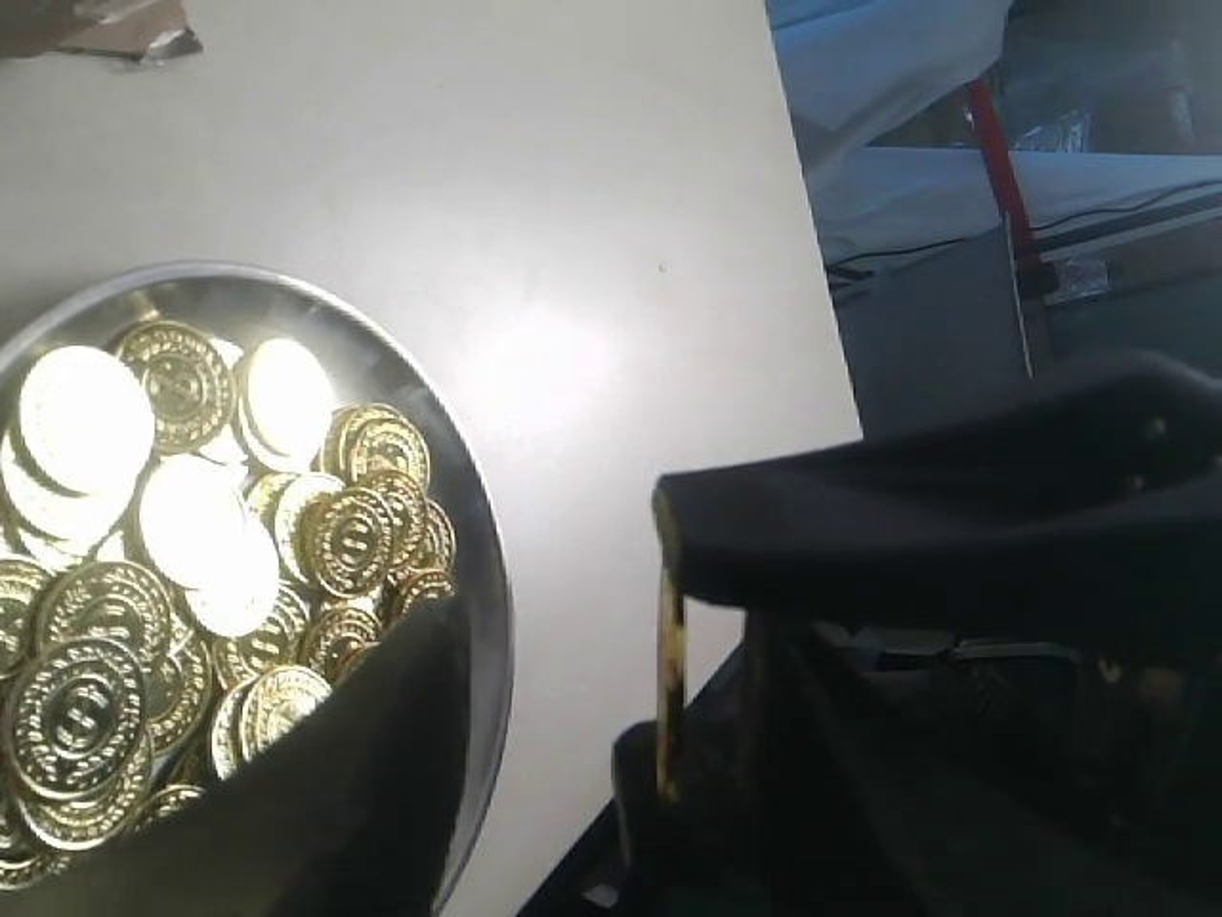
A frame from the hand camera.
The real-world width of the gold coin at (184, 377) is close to 2.4 cm.
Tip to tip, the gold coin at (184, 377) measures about 3.4 cm.
